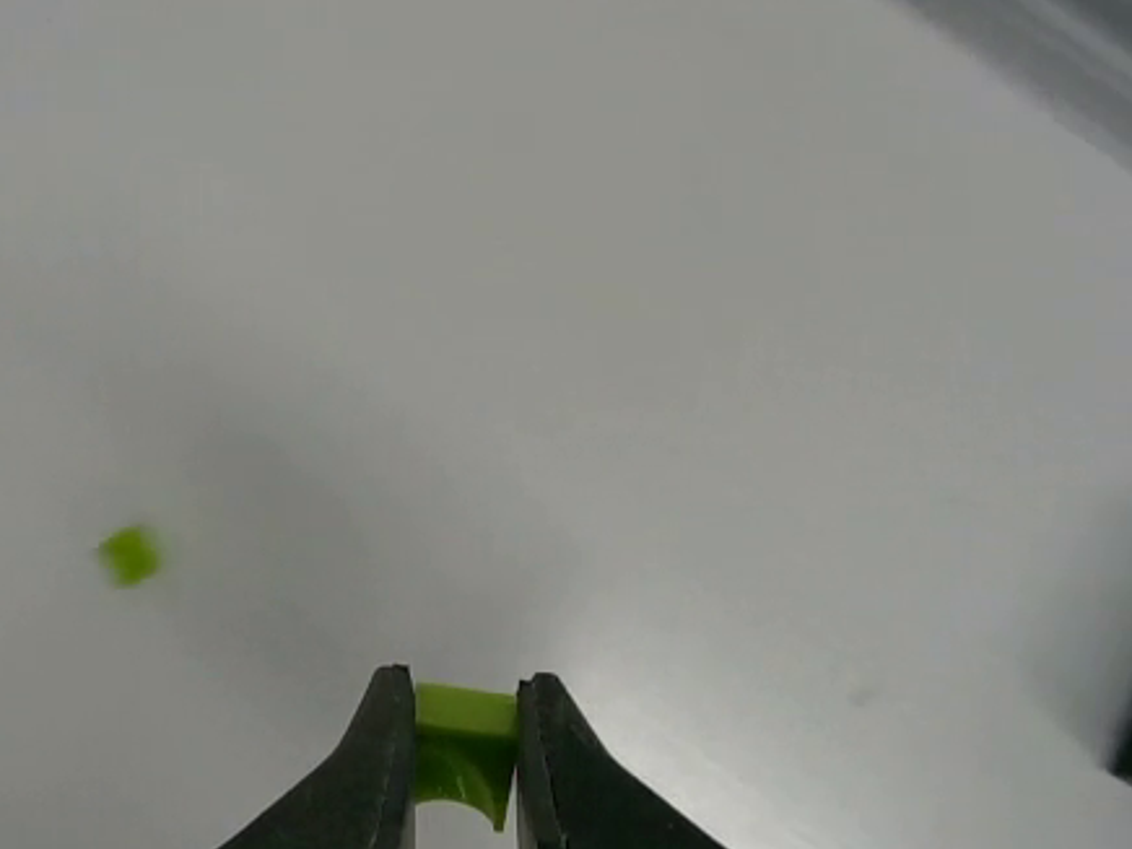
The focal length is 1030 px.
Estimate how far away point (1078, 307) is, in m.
0.360
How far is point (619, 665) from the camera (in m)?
0.350
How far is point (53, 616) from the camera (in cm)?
35.2
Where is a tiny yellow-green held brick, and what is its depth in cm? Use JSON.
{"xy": [466, 723], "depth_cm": 14.3}
